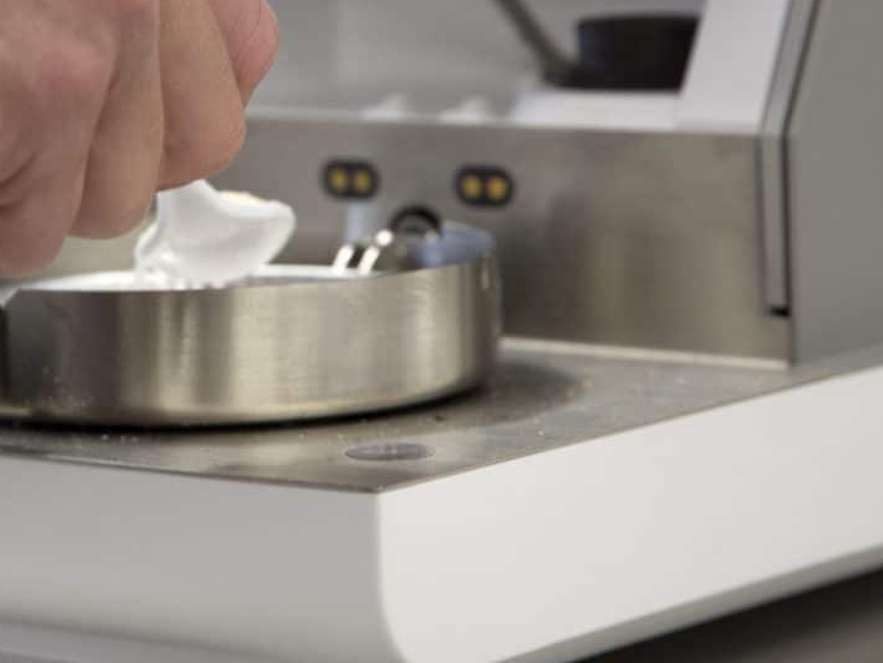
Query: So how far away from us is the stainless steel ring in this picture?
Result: I'd say 787 mm.
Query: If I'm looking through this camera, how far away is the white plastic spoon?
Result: The camera is 839 mm from the white plastic spoon.
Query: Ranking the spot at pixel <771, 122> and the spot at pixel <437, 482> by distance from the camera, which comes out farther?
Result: The spot at pixel <771, 122> is further away.
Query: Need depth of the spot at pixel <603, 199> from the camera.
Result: Roughly 879 mm.
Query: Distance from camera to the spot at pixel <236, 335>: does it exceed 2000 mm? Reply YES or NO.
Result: NO
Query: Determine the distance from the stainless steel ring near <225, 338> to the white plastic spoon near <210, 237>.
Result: The distance is about 57 mm.
